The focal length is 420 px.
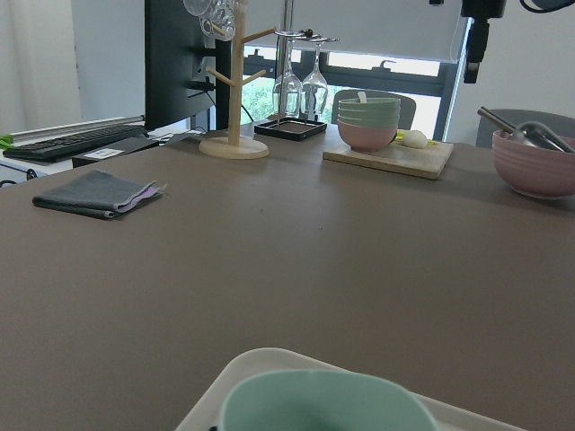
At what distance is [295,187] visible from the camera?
27.39 inches

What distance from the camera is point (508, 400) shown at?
29.2 cm

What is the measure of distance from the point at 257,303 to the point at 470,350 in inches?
7.20

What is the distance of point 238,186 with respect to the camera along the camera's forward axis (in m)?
0.677

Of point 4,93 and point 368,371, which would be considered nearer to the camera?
point 368,371

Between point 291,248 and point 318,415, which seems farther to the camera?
point 291,248

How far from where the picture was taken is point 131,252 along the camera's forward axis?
446mm

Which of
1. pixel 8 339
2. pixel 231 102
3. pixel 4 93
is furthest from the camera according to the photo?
pixel 4 93

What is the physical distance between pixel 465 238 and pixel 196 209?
36.5 cm

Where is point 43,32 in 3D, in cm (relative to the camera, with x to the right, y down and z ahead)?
(-123.4, -93.7, 209.9)

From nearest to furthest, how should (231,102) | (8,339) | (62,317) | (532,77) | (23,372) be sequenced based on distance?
(23,372), (8,339), (62,317), (231,102), (532,77)

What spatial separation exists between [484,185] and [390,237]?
0.367 metres

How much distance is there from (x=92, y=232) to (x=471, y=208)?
0.551m

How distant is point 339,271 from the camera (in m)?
0.444

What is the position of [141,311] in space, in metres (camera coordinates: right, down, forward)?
(-0.124, 0.079, 0.354)

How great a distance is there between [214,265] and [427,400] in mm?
247

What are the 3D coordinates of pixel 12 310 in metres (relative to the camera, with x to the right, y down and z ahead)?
(-0.226, 0.076, 0.341)

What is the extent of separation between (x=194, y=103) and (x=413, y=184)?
2.035ft

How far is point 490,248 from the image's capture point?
53.3cm

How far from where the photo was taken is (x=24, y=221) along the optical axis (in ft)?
1.619

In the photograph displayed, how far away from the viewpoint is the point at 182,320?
0.347m

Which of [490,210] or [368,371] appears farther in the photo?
[490,210]

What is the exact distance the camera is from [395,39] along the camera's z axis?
7.304 feet
